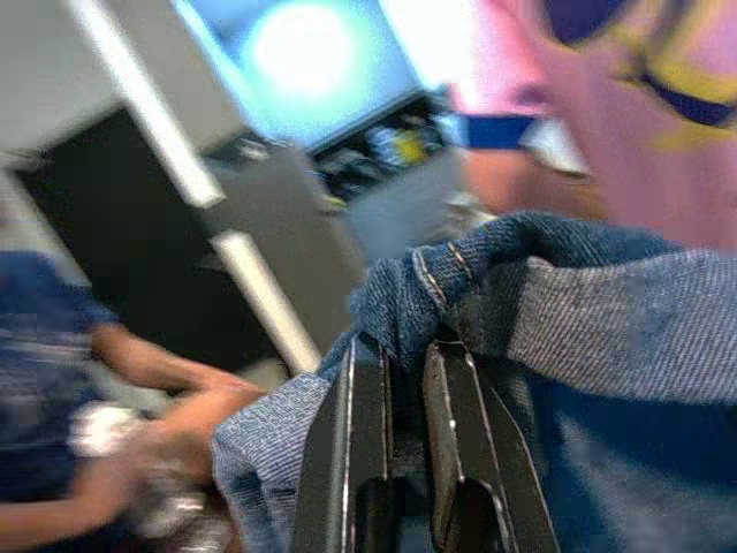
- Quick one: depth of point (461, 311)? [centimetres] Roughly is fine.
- Around 10 cm
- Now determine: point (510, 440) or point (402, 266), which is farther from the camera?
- Point (402, 266)
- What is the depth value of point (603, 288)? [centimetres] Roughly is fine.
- Around 9 cm
